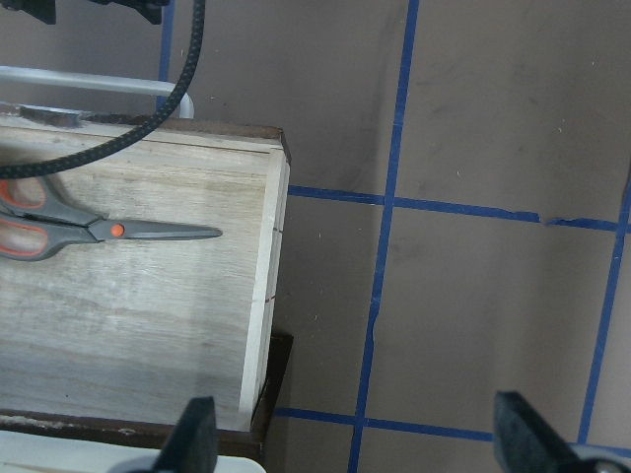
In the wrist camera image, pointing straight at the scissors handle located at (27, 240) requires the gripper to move up.
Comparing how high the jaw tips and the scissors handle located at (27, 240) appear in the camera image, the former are lower.
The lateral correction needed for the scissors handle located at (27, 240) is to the left.
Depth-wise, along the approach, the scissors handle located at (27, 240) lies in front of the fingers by 21 cm.
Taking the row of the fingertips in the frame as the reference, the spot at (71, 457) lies below it.
